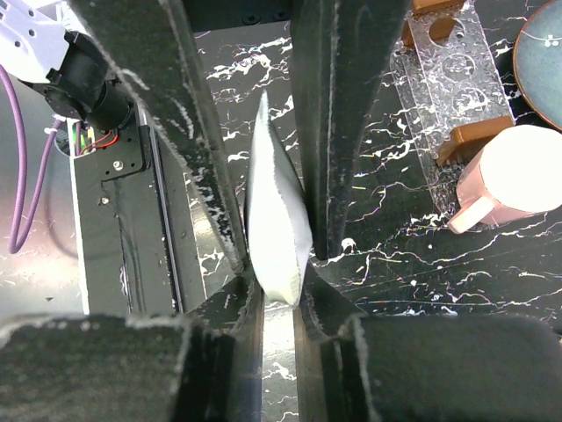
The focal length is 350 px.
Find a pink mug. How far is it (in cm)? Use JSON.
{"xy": [518, 176], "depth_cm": 30.8}
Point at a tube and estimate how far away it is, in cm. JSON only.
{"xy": [279, 224], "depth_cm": 7.5}
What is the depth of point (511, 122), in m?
0.353
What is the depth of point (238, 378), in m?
0.055
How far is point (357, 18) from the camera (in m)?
0.061
